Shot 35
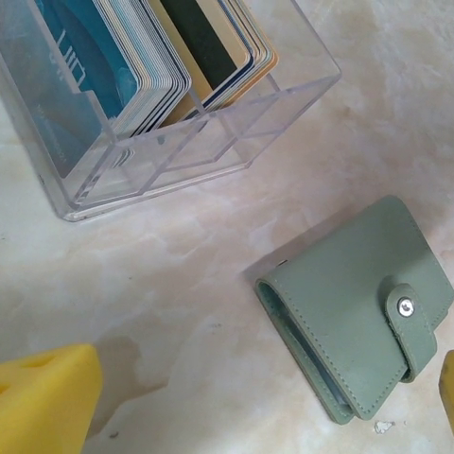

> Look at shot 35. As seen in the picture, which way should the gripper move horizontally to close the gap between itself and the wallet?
Right
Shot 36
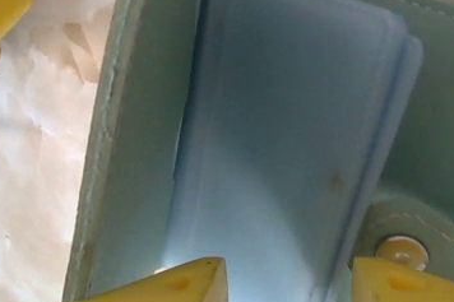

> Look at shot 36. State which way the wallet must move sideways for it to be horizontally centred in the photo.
Left
